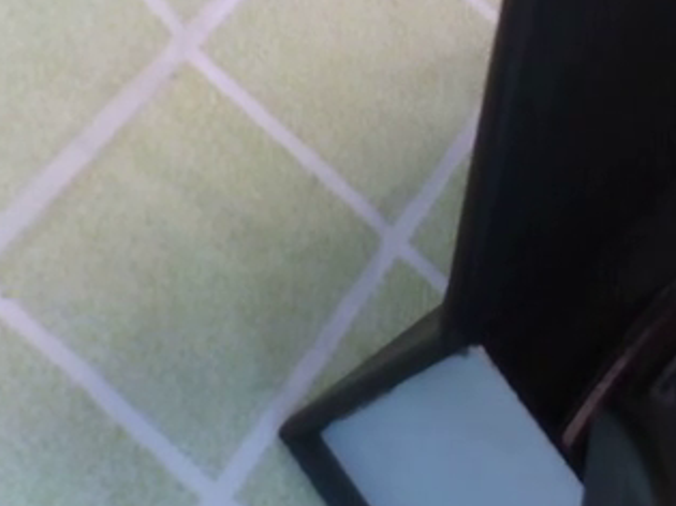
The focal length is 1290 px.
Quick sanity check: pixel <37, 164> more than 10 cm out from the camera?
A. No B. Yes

B

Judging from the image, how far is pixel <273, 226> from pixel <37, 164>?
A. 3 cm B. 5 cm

A

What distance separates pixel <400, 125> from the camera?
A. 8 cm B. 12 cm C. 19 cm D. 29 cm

C

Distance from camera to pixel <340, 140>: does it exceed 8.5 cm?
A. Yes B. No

A

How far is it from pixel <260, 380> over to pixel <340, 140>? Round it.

4 cm

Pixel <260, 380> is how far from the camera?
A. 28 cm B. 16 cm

B

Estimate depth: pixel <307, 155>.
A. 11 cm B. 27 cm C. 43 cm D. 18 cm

D

